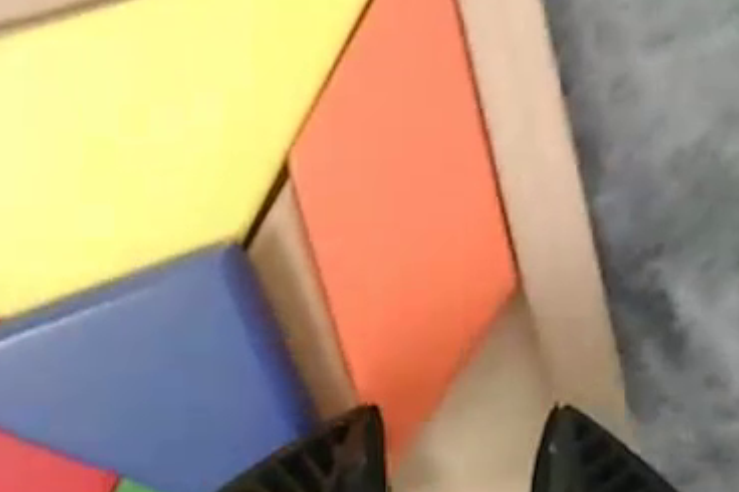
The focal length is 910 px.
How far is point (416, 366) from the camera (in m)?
0.133
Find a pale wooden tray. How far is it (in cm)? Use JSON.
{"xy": [547, 153], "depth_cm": 12.2}
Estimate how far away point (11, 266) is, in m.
0.126
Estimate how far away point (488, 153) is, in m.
0.123
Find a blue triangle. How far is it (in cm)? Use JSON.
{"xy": [131, 382], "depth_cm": 12.5}
